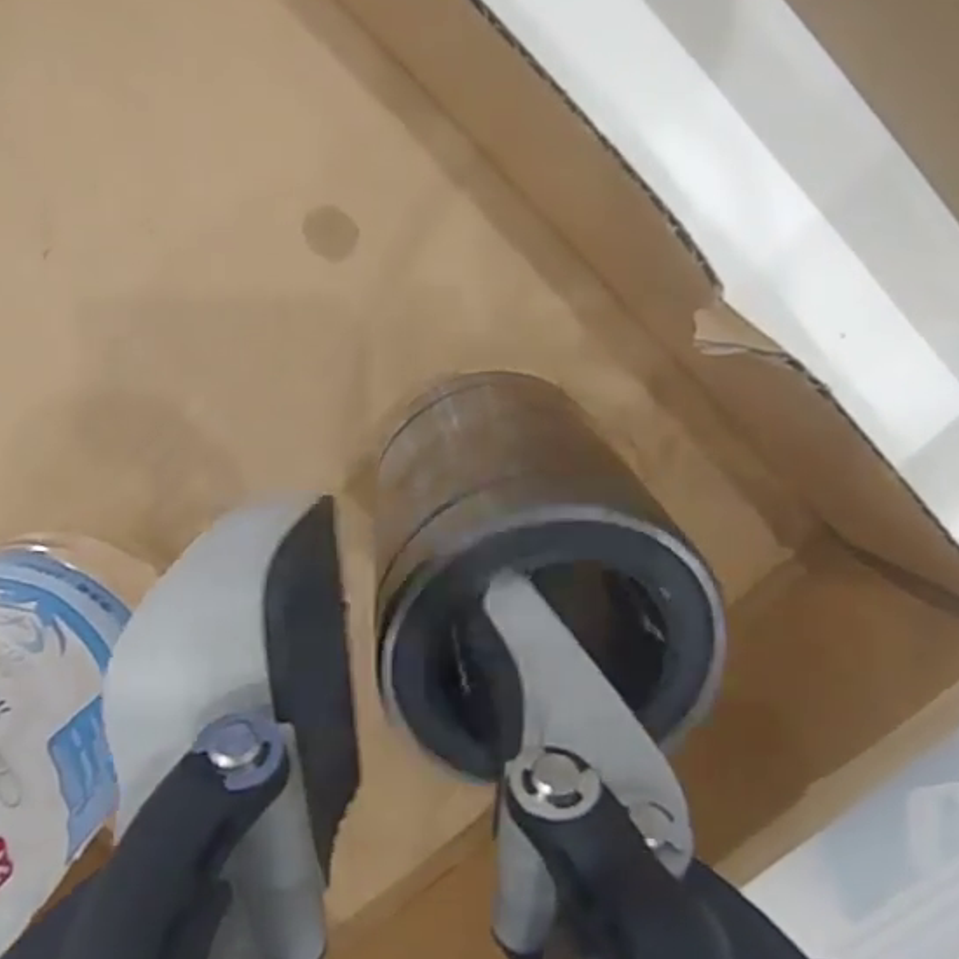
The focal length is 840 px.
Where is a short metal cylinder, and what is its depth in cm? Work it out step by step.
Position in the image: (496, 476)
Edges: (377, 599), (680, 533)
Size in the image = sqrt((680 - 377)**2 + (599 - 533)**2) = 310 px
Physical size ~ 4.3 cm
Distance = focal length * physical size / size in the image = 840 * 4.3 / 310 = 11.7 cm
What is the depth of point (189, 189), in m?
0.187
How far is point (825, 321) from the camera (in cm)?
18.2
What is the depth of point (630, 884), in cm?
8.1
